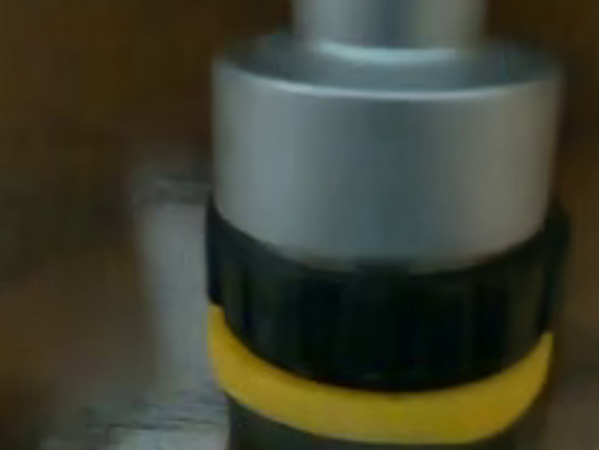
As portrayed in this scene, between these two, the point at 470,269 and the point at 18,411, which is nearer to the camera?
the point at 470,269

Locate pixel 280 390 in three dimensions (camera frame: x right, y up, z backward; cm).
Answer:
(-0.1, -1.1, -6.0)

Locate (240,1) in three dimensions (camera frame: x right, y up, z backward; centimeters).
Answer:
(-0.4, 1.7, -7.0)

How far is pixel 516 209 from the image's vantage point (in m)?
0.057

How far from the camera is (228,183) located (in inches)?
2.37

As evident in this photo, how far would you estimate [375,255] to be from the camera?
5.5 cm

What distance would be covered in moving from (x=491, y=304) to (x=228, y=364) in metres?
0.018

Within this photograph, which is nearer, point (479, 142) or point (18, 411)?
point (479, 142)

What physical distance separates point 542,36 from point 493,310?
2.5 cm

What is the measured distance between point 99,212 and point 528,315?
3.8 cm

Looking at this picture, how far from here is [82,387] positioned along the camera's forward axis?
0.290 ft

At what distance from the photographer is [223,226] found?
2.44 inches

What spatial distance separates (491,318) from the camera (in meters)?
0.058

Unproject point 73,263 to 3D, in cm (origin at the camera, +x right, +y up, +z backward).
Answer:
(-2.0, -0.3, -8.2)

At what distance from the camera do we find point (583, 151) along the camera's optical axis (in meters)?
0.076

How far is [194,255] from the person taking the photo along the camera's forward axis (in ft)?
0.266

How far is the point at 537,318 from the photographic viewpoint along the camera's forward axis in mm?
61

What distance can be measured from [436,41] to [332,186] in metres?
0.011

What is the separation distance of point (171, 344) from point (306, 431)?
0.028m

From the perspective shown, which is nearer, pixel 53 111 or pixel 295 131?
pixel 295 131
